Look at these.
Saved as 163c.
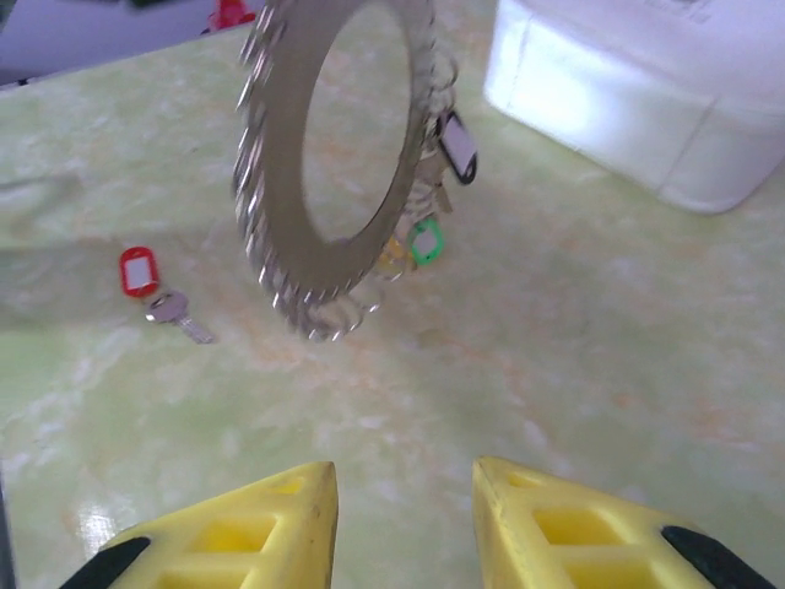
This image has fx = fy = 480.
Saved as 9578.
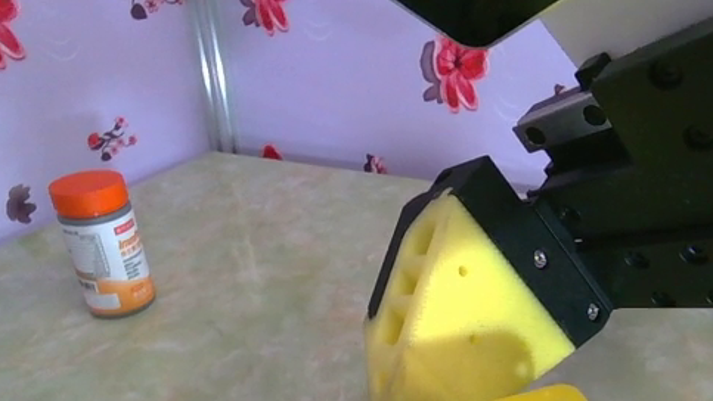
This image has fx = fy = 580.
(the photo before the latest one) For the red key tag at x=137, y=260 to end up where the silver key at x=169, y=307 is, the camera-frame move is 3.1 cm to the right, 3.2 cm down and 1.8 cm back.
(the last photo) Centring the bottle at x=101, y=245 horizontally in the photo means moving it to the right.
